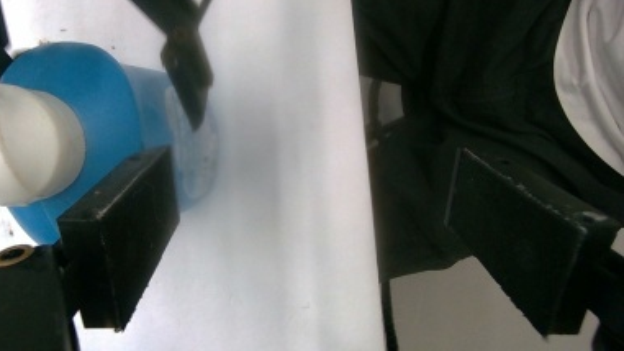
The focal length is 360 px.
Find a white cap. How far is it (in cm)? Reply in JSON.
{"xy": [5, 130], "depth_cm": 8.9}
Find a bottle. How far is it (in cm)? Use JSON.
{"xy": [35, 133], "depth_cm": 9.5}
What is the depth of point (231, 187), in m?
0.28
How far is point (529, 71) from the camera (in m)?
0.37
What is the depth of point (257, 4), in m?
0.27
